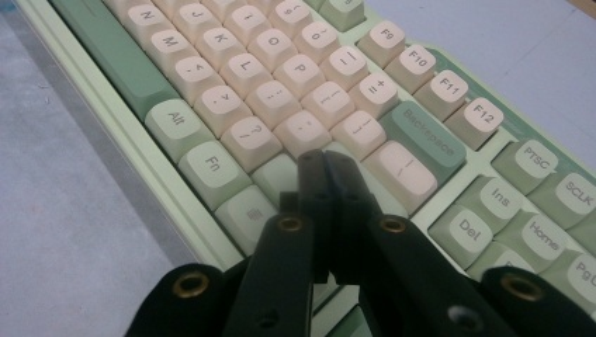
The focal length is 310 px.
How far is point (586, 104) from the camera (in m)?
0.213
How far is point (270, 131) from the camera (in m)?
0.118
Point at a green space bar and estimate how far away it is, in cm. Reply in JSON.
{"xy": [144, 87], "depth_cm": 11.7}
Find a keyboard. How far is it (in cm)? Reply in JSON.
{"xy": [227, 84], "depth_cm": 13.1}
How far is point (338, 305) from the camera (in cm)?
9.4
